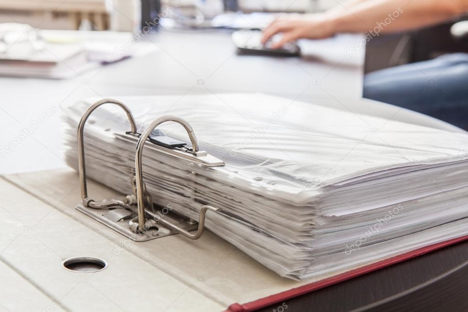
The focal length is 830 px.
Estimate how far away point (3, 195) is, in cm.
103.0
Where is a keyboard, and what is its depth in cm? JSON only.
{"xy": [257, 46], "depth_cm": 202.1}
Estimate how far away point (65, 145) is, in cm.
112.4
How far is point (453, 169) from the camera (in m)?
0.938
